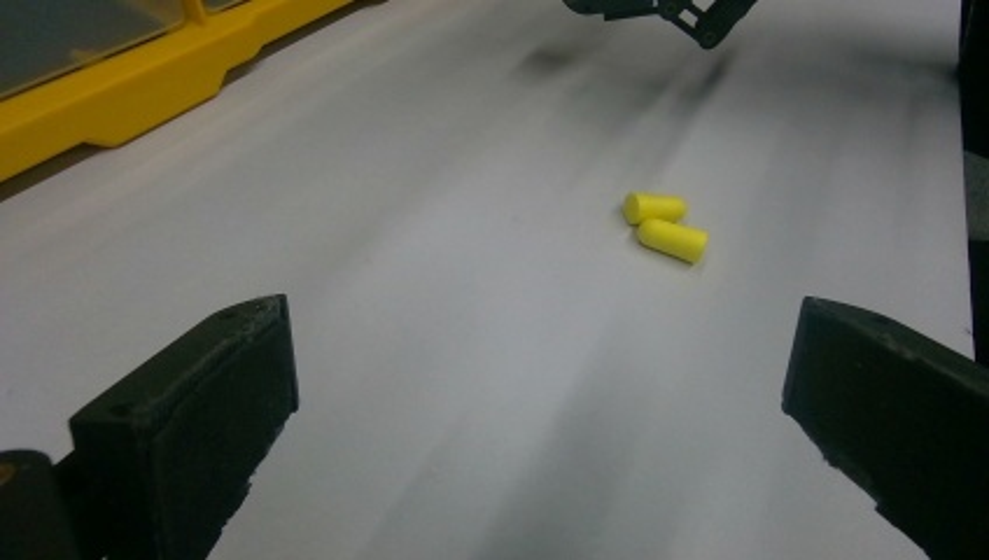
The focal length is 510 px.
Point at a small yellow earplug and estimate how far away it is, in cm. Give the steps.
Position in the image: (677, 239)
Opposite edges: (640, 228), (702, 248)
Span in pixels = sqrt((702 - 640)**2 + (248 - 228)**2) = 65 px
True span ~ 2.4 cm
Distance = focal length * true span / span in pixels = 510 * 2.4 / 65 = 18.8 cm
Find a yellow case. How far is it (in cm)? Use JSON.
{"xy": [110, 99], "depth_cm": 18.8}
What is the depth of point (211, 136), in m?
0.210
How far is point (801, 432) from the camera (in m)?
0.159
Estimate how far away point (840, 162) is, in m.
0.253
